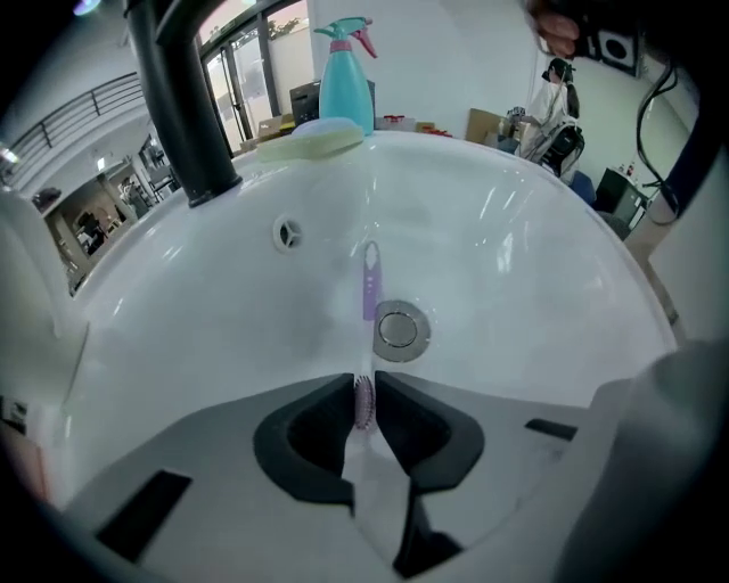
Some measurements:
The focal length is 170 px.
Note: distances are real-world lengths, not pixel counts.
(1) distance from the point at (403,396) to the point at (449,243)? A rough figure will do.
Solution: approx. 22 cm
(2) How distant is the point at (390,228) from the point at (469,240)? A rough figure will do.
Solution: approx. 12 cm
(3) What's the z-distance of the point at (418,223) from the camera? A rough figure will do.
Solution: approx. 23 cm
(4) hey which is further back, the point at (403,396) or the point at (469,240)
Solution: the point at (469,240)
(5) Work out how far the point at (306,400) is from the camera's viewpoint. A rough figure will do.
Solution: approx. 7 cm
